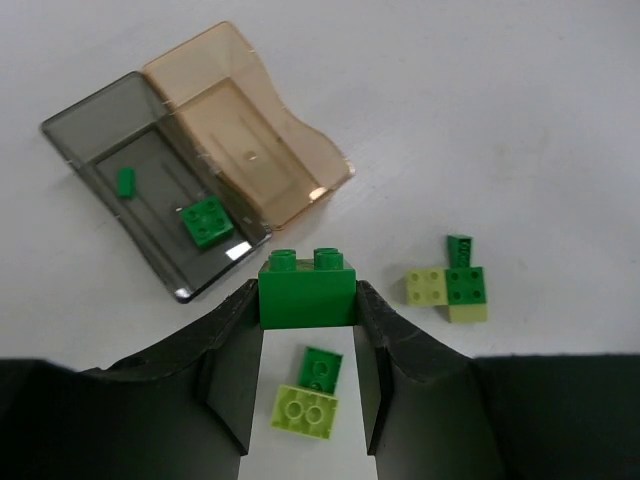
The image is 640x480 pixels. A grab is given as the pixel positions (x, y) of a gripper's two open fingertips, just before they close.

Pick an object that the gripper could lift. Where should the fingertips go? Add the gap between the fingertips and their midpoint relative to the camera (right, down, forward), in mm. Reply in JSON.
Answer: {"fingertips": [[292, 441], [309, 372]], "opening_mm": 54, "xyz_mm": [-17, 129, 313]}

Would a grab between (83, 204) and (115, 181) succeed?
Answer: Yes

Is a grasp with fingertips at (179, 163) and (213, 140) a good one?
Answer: Yes

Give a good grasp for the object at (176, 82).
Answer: [[193, 181], [226, 160]]

